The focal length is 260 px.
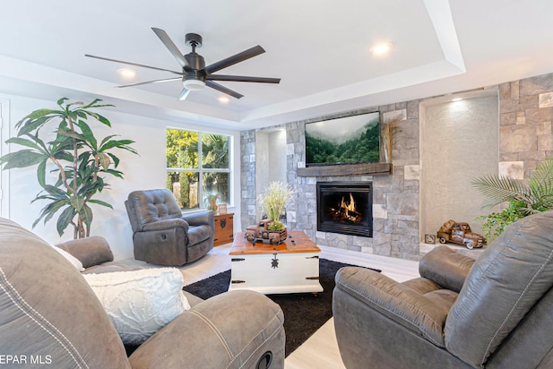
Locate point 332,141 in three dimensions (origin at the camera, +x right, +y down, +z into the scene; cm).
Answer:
(91, -70, 423)

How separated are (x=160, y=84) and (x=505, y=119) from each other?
4.12 metres

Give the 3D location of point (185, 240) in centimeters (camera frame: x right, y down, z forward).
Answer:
(-116, 72, 336)

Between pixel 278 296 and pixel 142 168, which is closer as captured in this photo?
pixel 278 296

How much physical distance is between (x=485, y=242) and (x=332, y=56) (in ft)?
9.53

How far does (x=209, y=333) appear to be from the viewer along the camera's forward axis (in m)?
0.83

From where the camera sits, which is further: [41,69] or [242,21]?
[41,69]

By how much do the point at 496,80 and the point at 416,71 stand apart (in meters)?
0.84

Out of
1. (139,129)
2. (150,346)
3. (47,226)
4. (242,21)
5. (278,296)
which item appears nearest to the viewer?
(150,346)

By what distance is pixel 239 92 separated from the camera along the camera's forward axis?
3.71 meters

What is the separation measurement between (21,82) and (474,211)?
550 centimetres

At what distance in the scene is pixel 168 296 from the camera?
0.89 metres

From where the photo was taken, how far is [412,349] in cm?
111

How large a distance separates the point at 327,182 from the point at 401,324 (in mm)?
3321

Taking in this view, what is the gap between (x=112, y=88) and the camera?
320 cm

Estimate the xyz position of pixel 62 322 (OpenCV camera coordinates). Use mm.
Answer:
(-426, 275, 518)

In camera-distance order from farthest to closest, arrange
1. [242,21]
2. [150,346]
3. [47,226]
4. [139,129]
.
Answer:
[139,129] → [47,226] → [242,21] → [150,346]

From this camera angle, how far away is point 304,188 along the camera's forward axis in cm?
465

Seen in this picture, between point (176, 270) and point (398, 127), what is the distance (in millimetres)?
3596

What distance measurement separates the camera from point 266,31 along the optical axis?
219 cm

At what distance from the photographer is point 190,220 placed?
397 centimetres

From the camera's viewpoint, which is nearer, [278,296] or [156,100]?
[278,296]

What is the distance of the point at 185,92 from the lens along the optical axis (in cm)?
265
